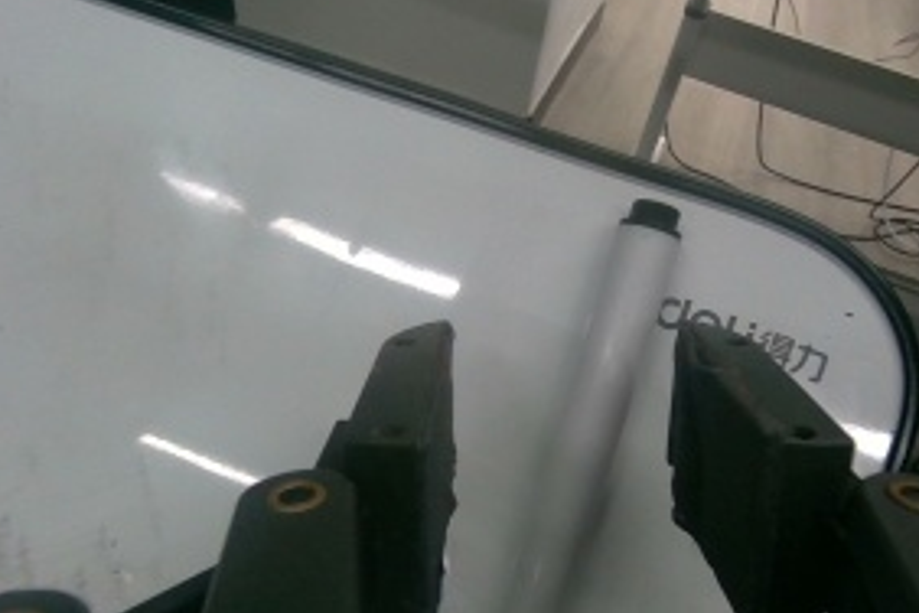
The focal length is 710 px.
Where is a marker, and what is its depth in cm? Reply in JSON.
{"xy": [571, 487], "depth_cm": 11.6}
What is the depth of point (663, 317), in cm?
12.1
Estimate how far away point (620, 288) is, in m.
0.118
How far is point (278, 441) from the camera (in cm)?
12.5
